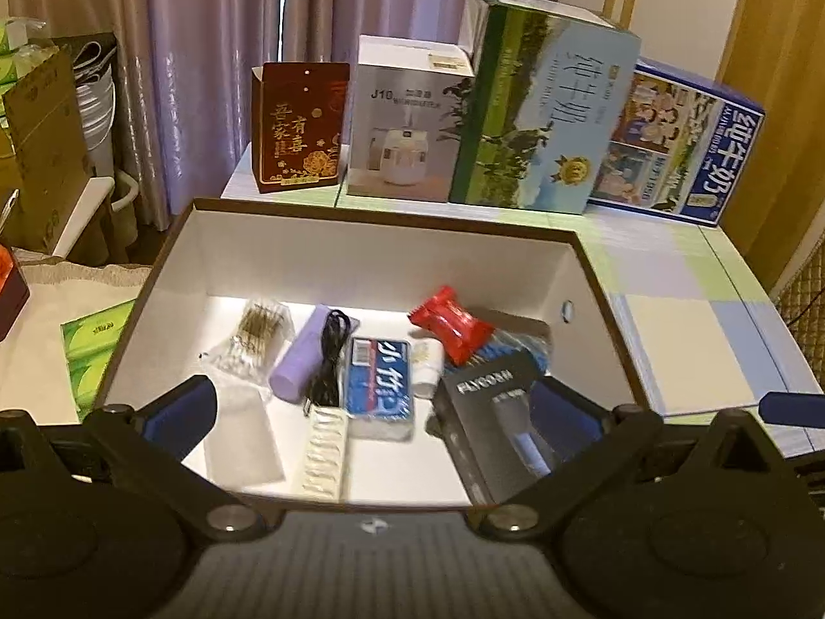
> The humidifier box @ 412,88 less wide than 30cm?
yes
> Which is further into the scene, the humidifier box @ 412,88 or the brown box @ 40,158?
the brown box
